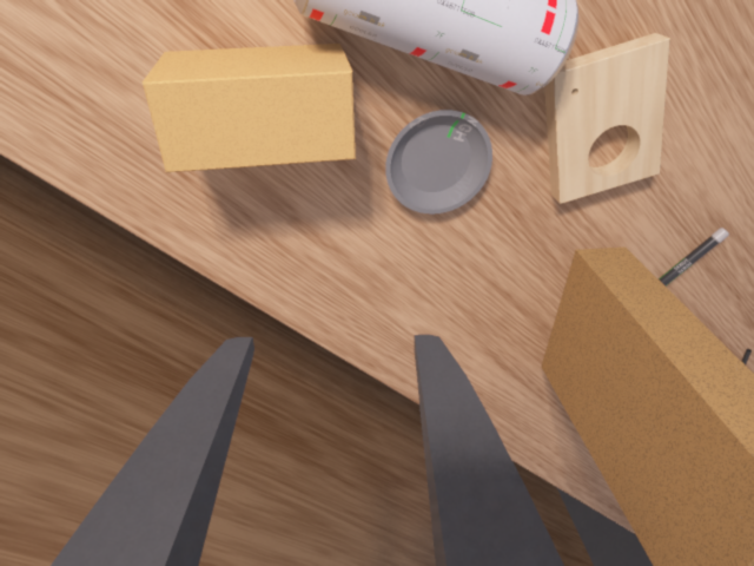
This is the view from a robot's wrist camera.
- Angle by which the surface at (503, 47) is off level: 14°
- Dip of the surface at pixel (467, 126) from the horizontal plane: 42°
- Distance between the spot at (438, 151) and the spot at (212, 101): 15 cm
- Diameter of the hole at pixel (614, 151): 3 cm
